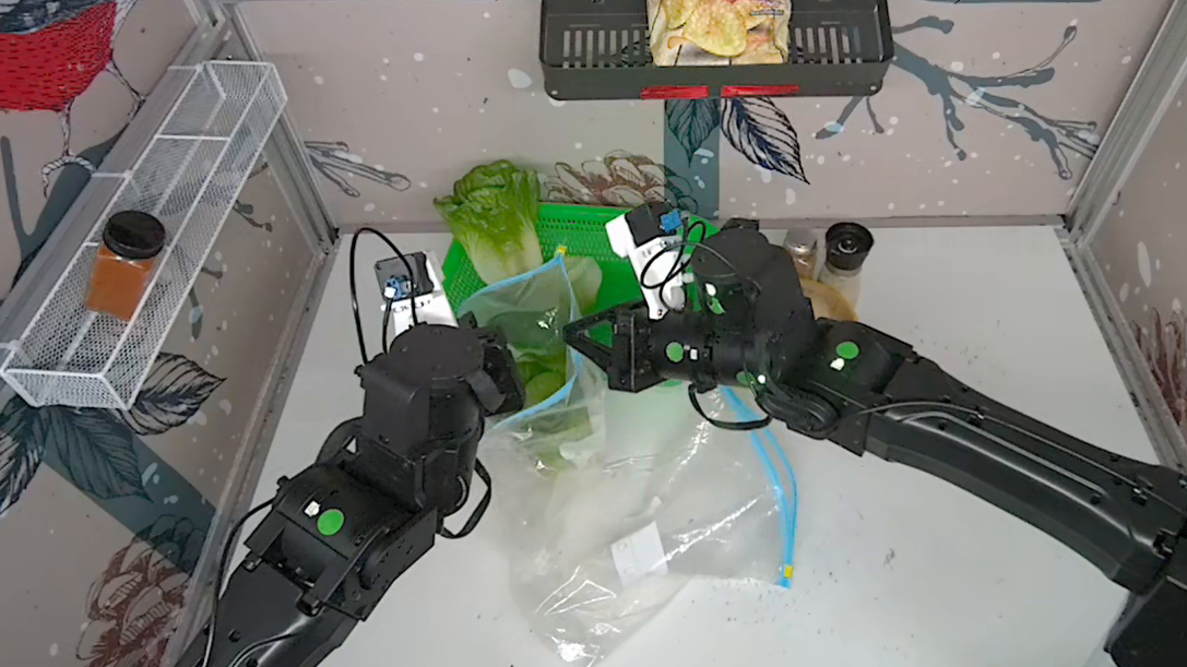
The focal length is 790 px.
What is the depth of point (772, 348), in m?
0.552
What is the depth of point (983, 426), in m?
0.499
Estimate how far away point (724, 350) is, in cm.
59.8
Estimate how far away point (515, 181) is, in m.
1.047
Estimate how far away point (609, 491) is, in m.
0.947
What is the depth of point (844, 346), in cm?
55.6
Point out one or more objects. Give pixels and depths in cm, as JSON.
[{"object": "black cap pepper grinder", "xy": [850, 242], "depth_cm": 105.4}]
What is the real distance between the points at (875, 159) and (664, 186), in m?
0.326
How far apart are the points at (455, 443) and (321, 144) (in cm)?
82.8
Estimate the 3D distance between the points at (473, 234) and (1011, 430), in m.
0.751
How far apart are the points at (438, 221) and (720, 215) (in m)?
0.451
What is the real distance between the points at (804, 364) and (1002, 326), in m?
0.665
